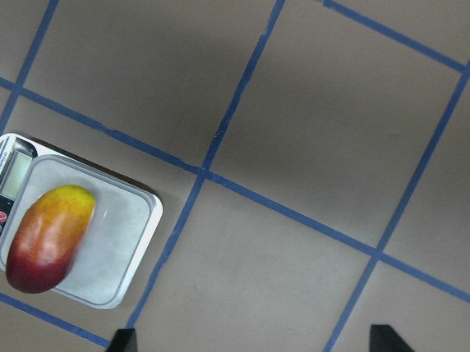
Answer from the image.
Query: Which image direction, right or left, takes a centred tool away from the mango? Format: JSON
Result: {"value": "right"}
Query: To hide the mango, which half of the photo should you cover, the left or right? Format: JSON
Result: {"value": "left"}
